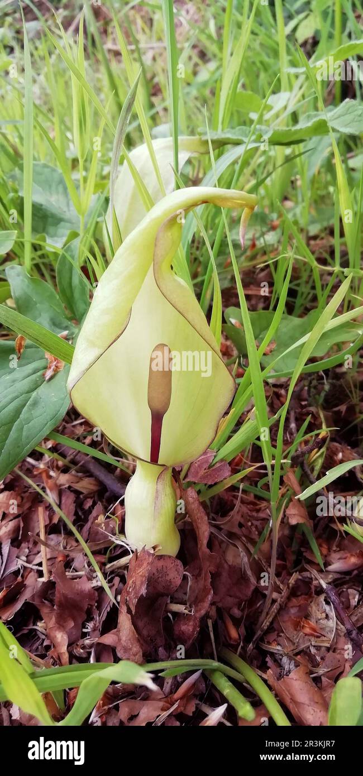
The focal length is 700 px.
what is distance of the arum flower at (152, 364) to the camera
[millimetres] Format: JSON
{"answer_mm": 330}

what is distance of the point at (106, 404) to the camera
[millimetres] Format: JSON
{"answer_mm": 341}

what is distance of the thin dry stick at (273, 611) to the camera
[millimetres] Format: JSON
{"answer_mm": 408}

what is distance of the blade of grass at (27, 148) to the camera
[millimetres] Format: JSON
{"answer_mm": 463}

